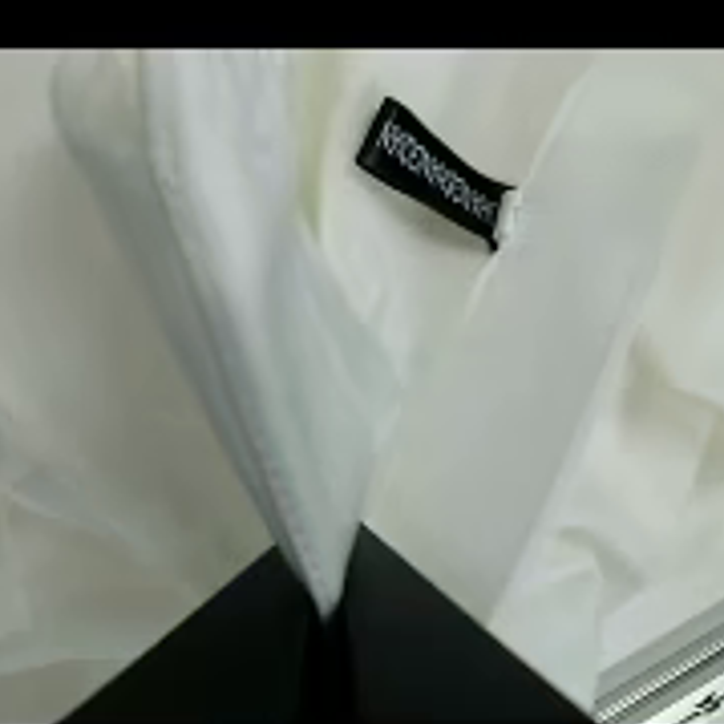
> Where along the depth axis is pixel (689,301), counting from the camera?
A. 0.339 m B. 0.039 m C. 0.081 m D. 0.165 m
A. 0.339 m
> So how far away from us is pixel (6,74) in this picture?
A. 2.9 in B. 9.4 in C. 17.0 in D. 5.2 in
B. 9.4 in
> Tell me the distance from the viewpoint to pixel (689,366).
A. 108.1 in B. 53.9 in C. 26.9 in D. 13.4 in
D. 13.4 in
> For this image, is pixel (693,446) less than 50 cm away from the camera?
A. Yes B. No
A. Yes
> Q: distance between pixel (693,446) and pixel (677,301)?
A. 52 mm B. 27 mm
A. 52 mm
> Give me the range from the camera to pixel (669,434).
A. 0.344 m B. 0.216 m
A. 0.344 m
